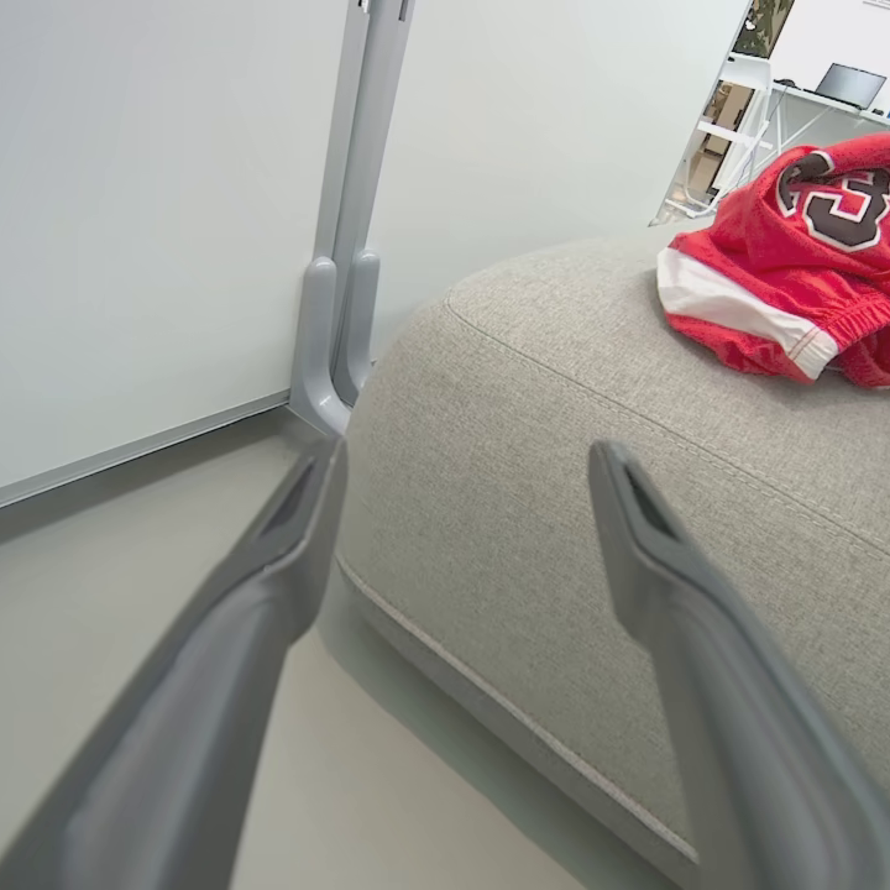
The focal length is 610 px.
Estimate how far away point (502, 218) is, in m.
0.87
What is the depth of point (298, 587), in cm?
8.1
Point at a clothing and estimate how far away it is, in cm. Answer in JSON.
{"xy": [821, 286], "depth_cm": 31.3}
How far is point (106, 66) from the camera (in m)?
0.38
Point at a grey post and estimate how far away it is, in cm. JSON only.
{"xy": [351, 246], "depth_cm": 65.4}
